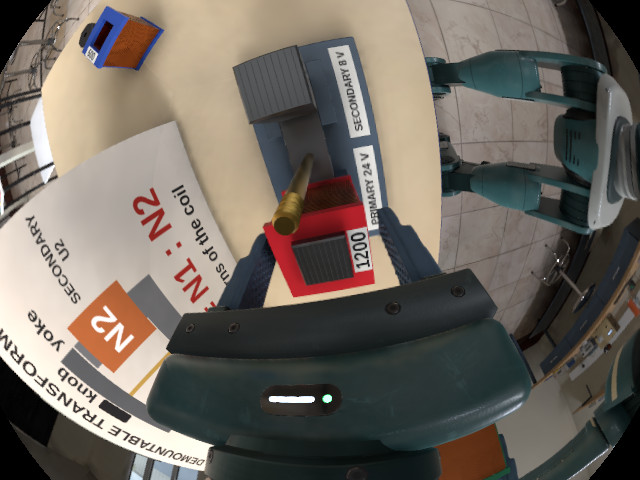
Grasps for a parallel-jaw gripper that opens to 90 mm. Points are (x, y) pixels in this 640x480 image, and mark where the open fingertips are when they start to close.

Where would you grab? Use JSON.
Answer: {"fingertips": [[105, 69], [140, 7]]}

